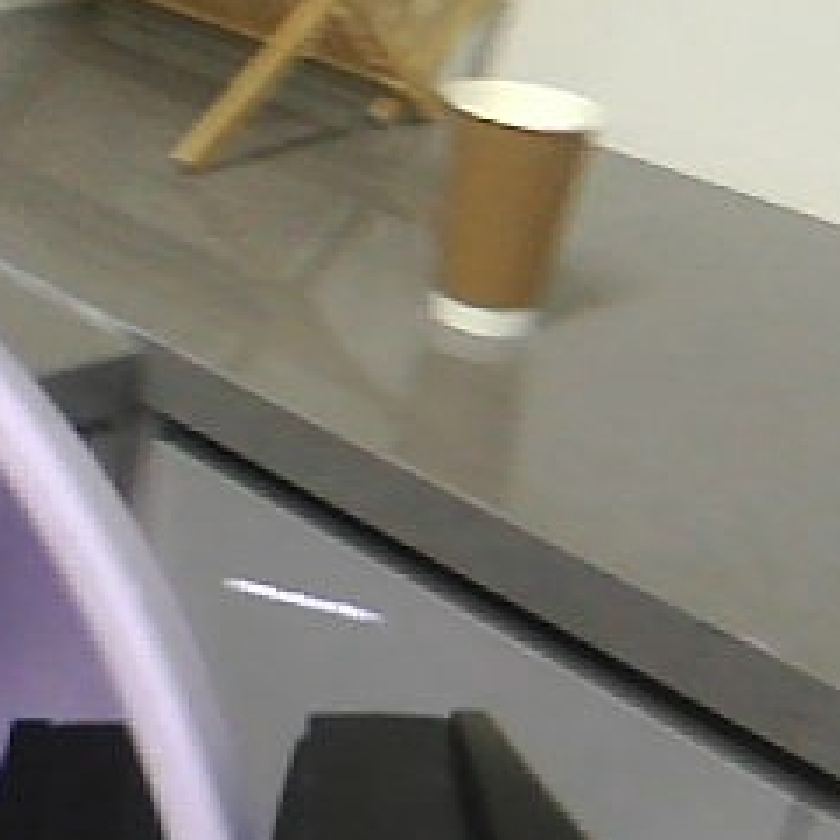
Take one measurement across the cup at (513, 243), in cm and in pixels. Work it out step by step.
Actual size ≈ 15.2 cm
Opposite edges: (509, 335), (522, 80)
Size in pixels = √((522 − 509)² + (335 − 80)²) = 255 px
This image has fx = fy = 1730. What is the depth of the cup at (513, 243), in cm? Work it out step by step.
Distance = focal length × actual size ÷ size in pixels = 1730 × 15.2 ÷ 255 = 103.1 cm
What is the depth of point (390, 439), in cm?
87.4
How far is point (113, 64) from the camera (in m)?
1.462
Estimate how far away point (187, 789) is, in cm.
9.3
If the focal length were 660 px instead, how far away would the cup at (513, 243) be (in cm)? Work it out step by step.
Distance = focal length × actual size ÷ size in pixels = 660 × 15.2 ÷ 255 = 39.3 cm
